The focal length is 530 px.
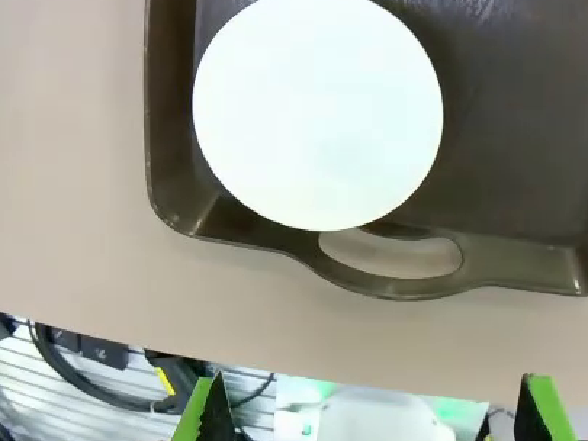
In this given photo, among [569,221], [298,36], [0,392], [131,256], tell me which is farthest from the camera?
[0,392]

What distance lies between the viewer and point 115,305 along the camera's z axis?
0.39m

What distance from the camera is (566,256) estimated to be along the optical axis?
0.953 feet

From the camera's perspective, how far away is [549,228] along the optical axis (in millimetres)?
290

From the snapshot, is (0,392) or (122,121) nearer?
(122,121)

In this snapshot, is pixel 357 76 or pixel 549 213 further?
pixel 549 213

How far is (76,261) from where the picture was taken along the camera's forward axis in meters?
0.37

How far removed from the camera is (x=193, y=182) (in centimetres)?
31.6

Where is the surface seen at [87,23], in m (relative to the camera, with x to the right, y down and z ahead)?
(-0.127, -0.118, 0.289)

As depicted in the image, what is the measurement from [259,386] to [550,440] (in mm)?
528

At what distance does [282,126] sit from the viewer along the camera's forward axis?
237mm

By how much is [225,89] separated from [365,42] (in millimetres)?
65

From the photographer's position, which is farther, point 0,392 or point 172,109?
point 0,392

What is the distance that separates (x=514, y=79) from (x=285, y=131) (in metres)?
0.13

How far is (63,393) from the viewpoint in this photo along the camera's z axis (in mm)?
684

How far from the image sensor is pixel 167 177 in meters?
0.30

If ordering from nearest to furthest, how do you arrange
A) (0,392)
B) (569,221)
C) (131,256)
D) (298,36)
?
(298,36) → (569,221) → (131,256) → (0,392)

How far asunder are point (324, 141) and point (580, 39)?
148mm

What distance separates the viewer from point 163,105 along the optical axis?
281mm

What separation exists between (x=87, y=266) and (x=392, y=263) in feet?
0.73

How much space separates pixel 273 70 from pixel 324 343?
0.21 meters

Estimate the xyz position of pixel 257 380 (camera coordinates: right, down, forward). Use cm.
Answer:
(-4.5, 18.5, 59.2)

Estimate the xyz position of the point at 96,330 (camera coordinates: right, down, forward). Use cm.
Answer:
(-16.1, 8.6, 40.1)
